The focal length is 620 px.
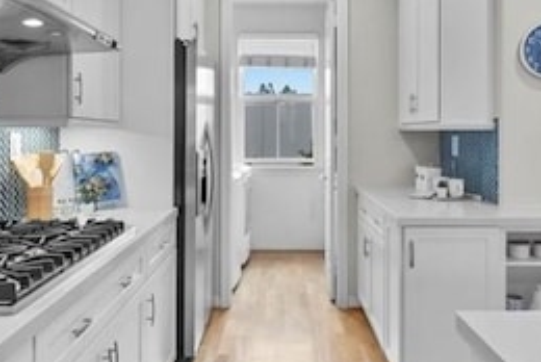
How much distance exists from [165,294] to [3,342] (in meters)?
1.89

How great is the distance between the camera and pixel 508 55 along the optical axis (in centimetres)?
328

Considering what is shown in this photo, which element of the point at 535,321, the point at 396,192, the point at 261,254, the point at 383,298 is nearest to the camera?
the point at 535,321

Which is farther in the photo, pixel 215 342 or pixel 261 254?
pixel 261 254

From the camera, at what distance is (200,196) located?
11.9ft

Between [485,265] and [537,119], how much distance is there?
91 cm

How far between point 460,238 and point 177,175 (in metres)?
1.47

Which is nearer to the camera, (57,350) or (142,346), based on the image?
(57,350)

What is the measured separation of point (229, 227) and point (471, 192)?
5.69 feet

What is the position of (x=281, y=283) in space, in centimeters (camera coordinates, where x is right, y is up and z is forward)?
(11, -86, 530)

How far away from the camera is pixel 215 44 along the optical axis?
4.45 m

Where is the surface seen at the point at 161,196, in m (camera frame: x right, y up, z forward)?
(-0.57, -0.07, 3.24)

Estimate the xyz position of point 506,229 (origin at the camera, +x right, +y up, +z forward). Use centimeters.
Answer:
(116, -23, 300)

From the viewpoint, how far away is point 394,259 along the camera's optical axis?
125 inches

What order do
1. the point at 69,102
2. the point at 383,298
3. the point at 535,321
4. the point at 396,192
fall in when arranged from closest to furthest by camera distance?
the point at 535,321, the point at 69,102, the point at 383,298, the point at 396,192

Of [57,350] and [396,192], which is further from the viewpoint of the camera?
[396,192]

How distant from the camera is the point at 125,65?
126 inches

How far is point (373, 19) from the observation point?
4497 millimetres

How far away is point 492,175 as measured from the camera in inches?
139

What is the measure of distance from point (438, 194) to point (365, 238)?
0.62 m

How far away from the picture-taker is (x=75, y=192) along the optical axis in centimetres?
303

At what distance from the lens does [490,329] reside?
128cm

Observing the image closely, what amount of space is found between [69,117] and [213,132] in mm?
1704
